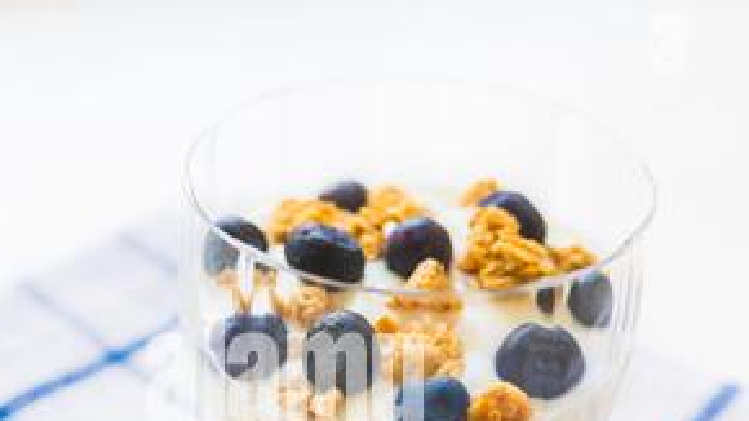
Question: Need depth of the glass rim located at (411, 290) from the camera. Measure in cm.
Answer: around 34.8 cm

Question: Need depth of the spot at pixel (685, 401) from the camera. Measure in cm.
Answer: around 44.7 cm

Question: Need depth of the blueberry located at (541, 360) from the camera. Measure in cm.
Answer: around 36.0 cm

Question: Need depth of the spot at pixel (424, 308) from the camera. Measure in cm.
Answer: around 35.7 cm

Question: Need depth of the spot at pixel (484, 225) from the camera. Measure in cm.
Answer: around 39.2 cm

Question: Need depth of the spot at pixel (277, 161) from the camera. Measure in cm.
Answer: around 43.4 cm

